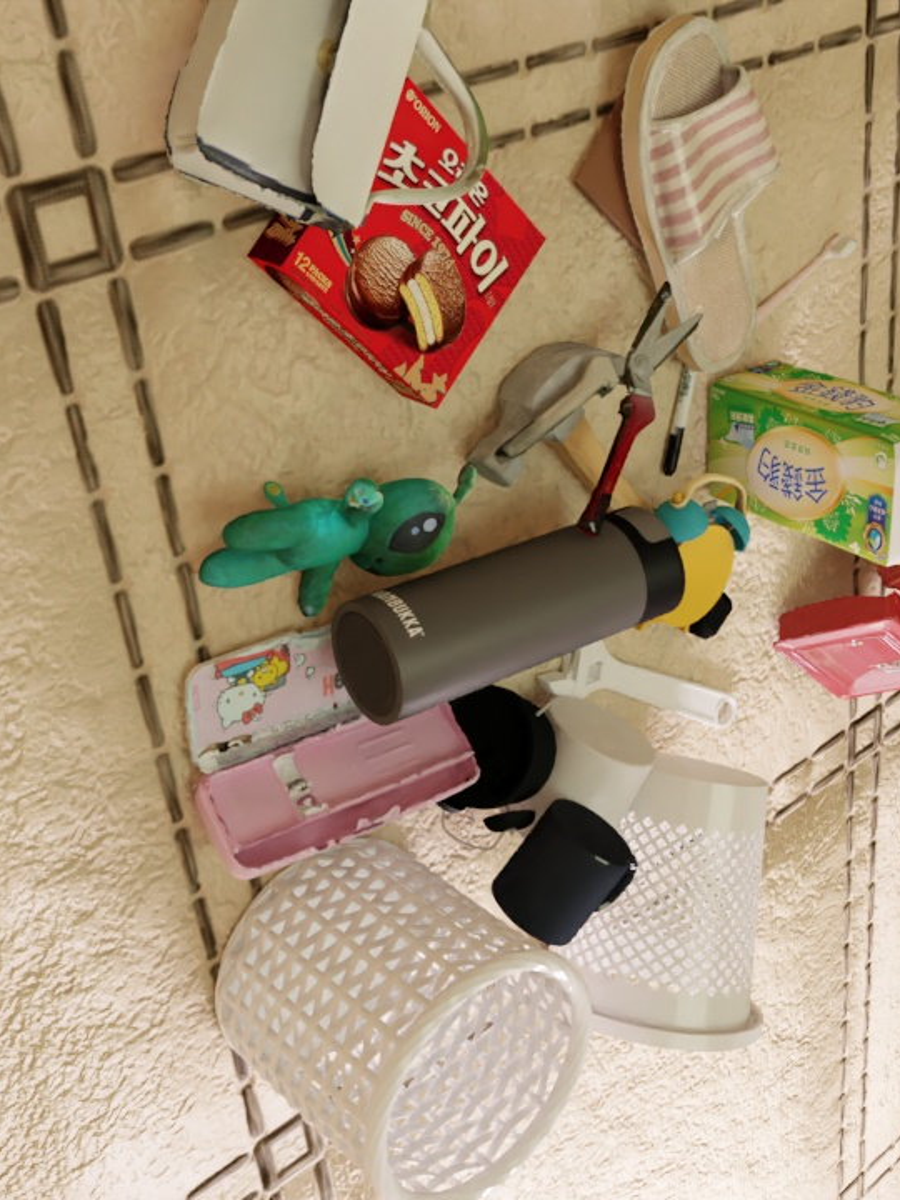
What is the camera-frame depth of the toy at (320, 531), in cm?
95.4
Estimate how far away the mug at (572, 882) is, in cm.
110.1
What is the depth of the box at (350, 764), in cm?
101.7
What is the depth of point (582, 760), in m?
1.11
